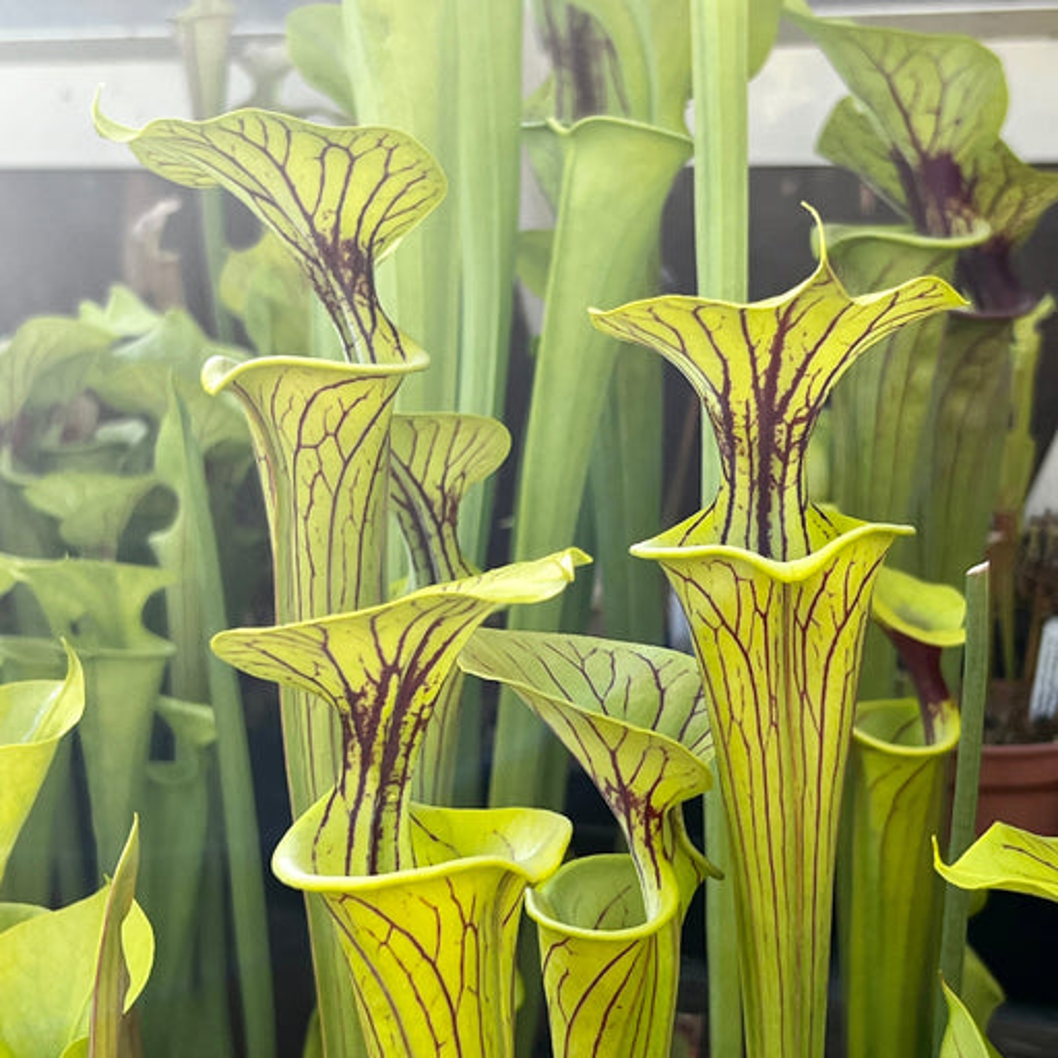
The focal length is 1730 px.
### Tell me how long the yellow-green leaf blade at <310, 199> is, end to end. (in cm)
Around 12.3cm long.

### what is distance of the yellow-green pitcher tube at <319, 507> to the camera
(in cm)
That's 56.0cm.

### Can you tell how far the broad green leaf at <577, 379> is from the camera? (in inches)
Roughly 26.7in from the viewpoint.

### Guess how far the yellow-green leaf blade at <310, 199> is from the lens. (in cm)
It's 54.2cm away.

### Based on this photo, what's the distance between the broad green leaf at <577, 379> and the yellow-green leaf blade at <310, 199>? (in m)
Approximately 0.167m.

